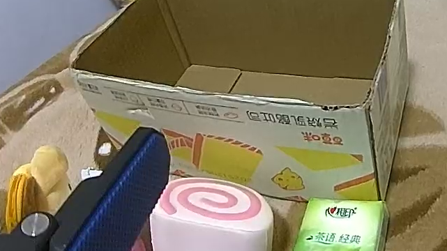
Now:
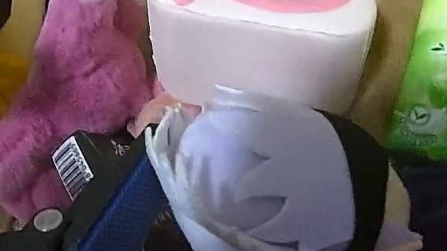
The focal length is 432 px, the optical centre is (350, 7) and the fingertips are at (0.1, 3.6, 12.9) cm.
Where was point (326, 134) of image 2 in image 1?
out of view
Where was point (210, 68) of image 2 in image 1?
[184, 246]
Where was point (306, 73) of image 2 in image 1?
[234, 250]
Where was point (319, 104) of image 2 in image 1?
out of view
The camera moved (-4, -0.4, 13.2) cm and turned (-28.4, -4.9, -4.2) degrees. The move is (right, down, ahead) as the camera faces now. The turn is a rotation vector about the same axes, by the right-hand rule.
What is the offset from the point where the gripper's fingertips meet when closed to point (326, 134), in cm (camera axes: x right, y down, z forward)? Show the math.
Match in image 1: out of view, so can't triangulate
Depth by eye ~ 9.6 cm
Right of the camera = (x - centre x) * depth / focal length = (326 - 350) * 9.6 / 432 = -0.5 cm
Down from the camera = (y - centre y) * depth / focal length = (134 - 7) * 9.6 / 432 = 2.8 cm
Offset = (right, down, depth) - fingertips = (-0.5, 2.8, 9.6) - (0.1, 3.6, 12.9) = (-0.6, -0.8, -3.3) cm
Between the fingers? maybe
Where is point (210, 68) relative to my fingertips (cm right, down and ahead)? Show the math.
Match in image 1: (184, 246)
Lens distortion: too large to triangulate
Depth by eye ~ 14.0 cm
Right of the camera ~ -4.8 cm
Down from the camera ~ 2.1 cm
Offset = (right, down, depth) - fingertips = (-4.8, 2.1, 14.0) - (0.1, 3.6, 12.9) = (-4.9, -1.5, 1.1) cm
Between the fingers? maybe
